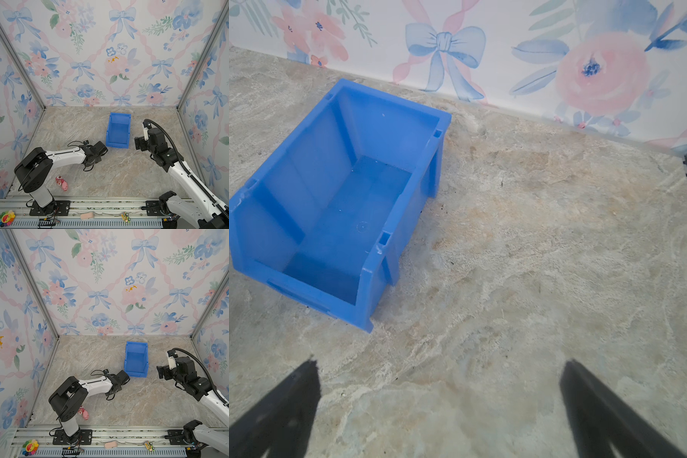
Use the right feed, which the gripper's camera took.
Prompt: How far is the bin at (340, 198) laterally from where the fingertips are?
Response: Just about 16.0 cm left.

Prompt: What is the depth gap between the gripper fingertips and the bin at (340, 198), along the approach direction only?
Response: Roughly 29.1 cm.

